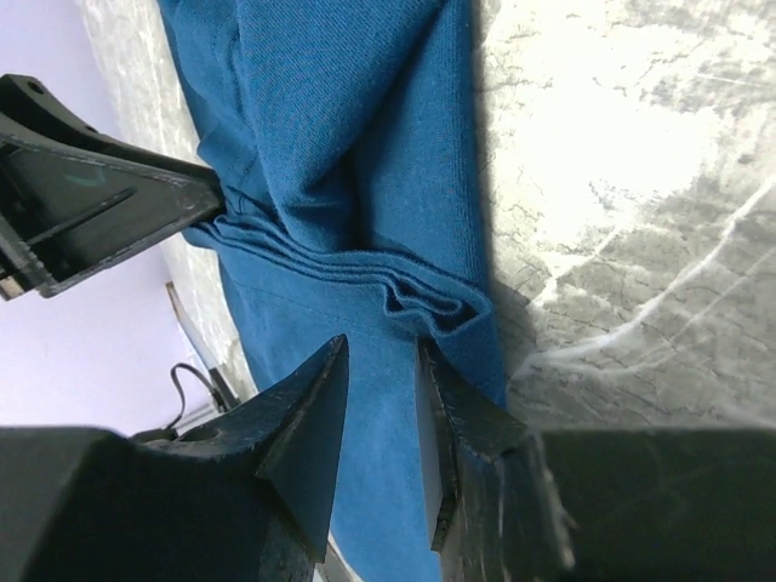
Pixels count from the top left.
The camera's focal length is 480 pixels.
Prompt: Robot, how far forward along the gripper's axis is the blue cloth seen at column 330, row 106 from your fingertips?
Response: The blue cloth seen at column 330, row 106 lies ahead of the gripper tips, along the gripper axis, by 0.022 m.

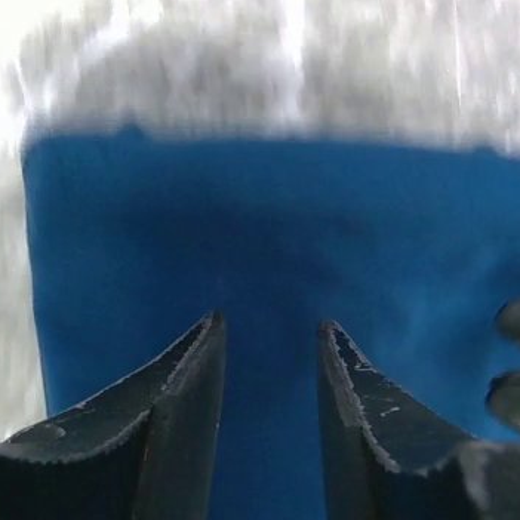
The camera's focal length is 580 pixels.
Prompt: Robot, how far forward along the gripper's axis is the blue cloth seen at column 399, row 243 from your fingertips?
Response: The blue cloth seen at column 399, row 243 lies ahead of the gripper tips, along the gripper axis, by 0.048 m.

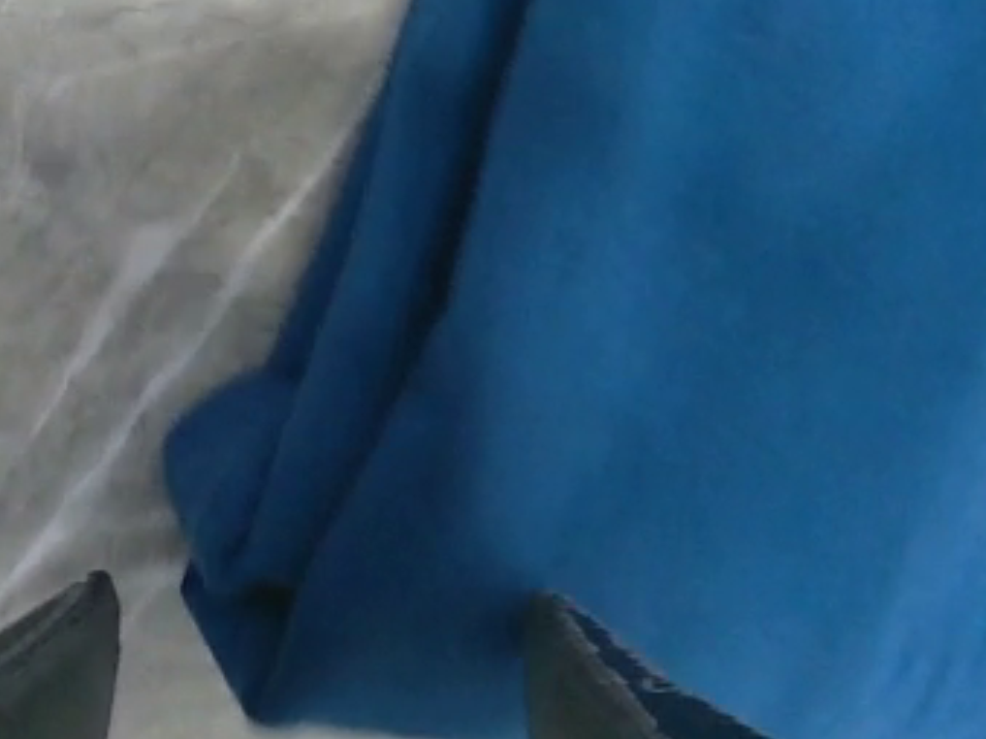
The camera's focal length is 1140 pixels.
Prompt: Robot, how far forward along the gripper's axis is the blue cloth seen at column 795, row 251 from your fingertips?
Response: The blue cloth seen at column 795, row 251 lies ahead of the gripper tips, along the gripper axis, by 0.046 m.

